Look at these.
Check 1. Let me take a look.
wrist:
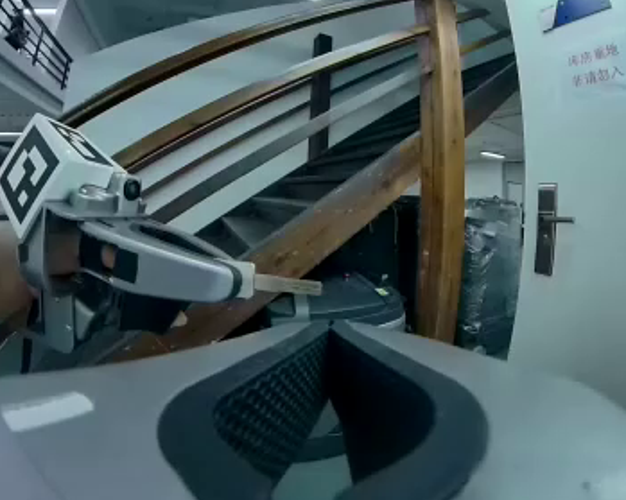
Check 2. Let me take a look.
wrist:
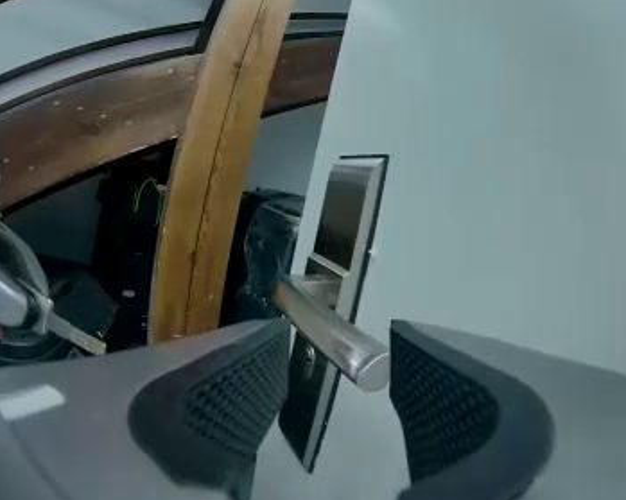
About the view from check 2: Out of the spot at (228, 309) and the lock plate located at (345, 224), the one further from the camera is the spot at (228, 309).
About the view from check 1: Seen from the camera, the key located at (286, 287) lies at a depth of 0.6 ft.
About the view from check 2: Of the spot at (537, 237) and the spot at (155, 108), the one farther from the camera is the spot at (155, 108).
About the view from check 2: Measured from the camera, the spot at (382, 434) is 0.6 ft away.
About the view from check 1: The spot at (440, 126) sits 3.5 ft from the camera.
